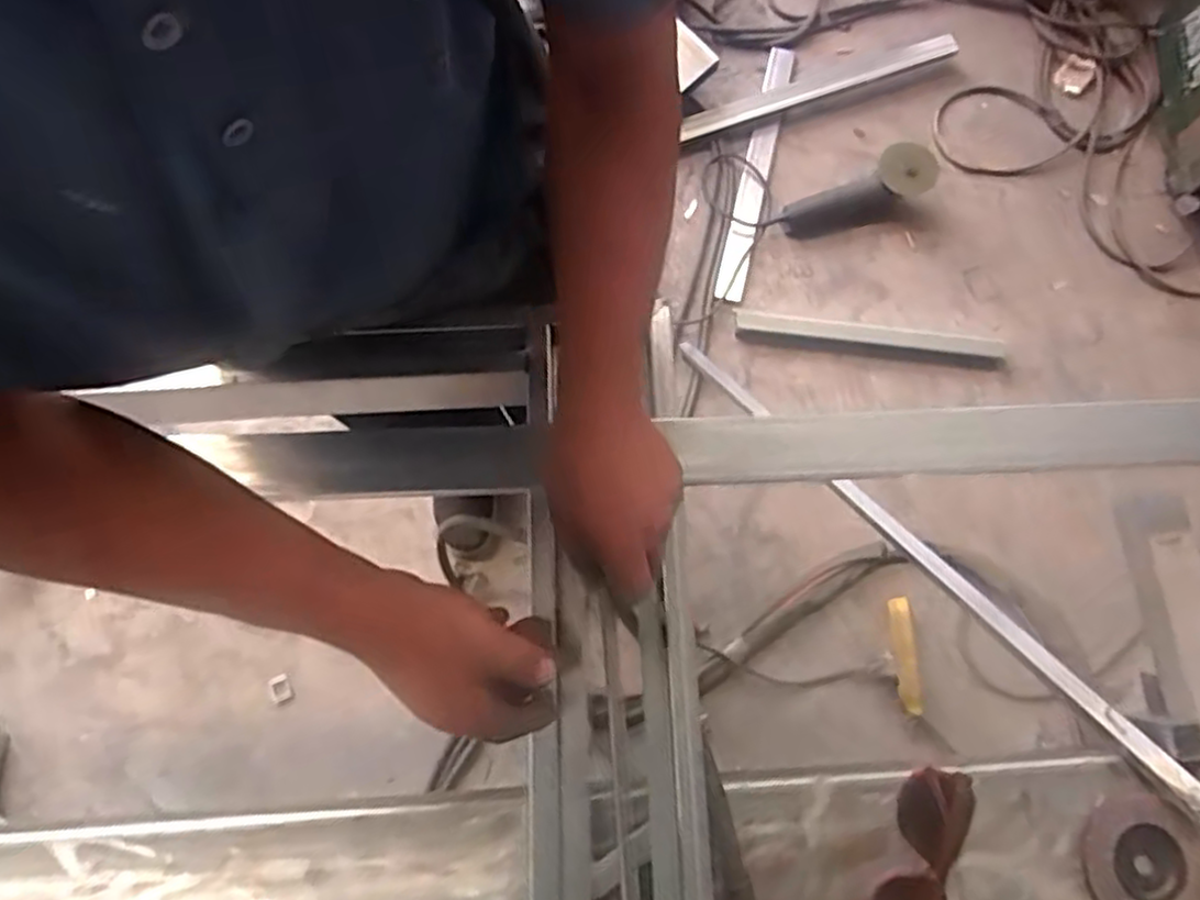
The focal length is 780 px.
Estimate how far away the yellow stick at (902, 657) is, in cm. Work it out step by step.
Edge pixels: (896, 596), (912, 717)
Actual span ≈ 19.4 cm
Apparent span = √((912 - 896)² + (717 - 596)²) = 122 px
Depth = focal length × actual span / apparent span = 780 × 19.4 / 122 = 124.0 cm
